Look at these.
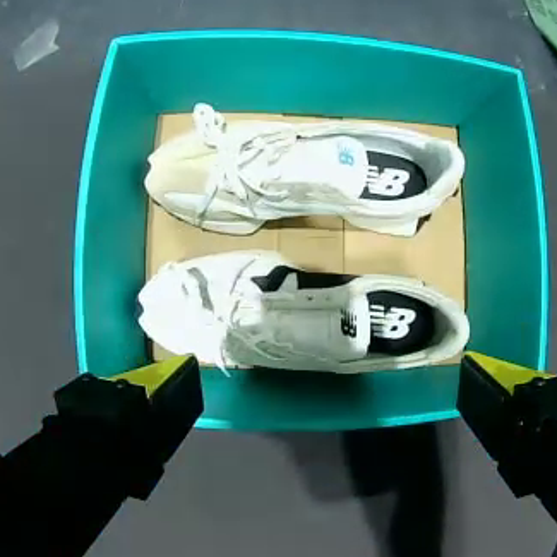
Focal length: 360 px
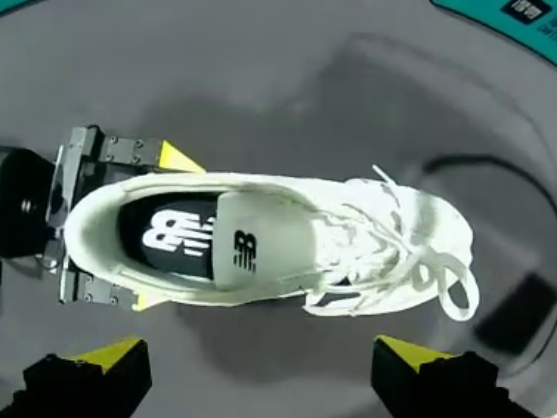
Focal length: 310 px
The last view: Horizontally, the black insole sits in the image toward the left.
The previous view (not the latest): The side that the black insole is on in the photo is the right.
